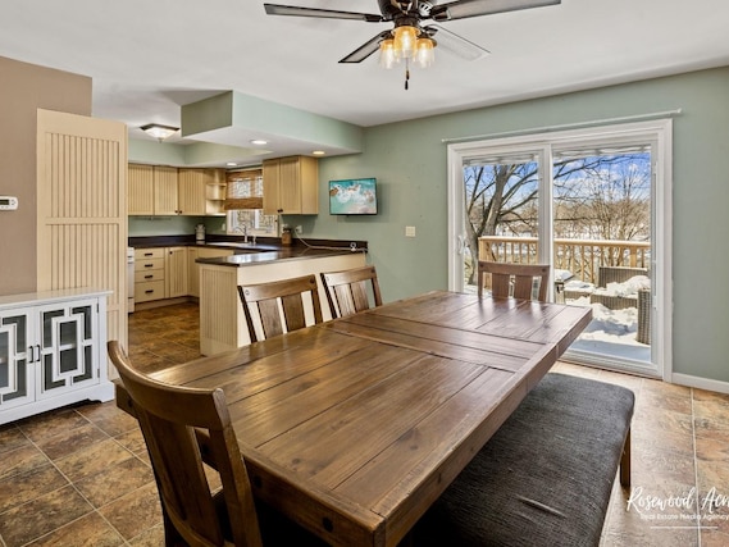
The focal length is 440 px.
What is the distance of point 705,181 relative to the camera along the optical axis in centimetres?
323

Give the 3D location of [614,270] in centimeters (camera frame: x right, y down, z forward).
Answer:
(216, -2, 379)

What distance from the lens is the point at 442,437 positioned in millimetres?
992

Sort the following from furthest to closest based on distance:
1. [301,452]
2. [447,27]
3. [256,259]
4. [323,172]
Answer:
[323,172]
[256,259]
[447,27]
[301,452]

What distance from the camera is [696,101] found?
10.6 ft

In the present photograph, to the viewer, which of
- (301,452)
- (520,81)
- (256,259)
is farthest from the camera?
(256,259)

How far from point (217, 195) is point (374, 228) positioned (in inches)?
128

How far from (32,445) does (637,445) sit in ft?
11.2

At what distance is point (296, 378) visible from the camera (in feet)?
4.48

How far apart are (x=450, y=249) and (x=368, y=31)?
242cm

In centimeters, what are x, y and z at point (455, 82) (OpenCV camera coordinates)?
(73, -154, 352)

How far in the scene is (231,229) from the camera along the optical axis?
23.9ft

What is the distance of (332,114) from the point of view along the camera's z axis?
4.54 m

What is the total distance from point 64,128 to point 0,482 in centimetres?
230

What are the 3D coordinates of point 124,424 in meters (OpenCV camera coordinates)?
(-1.50, 0.94, 2.70)

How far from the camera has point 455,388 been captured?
1282 mm

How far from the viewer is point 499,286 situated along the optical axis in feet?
9.85

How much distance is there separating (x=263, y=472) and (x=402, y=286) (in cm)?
412

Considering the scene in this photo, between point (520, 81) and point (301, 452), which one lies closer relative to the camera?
point (301, 452)

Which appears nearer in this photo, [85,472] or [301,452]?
[301,452]

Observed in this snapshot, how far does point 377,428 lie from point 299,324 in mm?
1178

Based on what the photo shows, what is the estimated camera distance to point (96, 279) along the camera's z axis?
327 centimetres

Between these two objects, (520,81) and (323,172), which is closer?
(520,81)
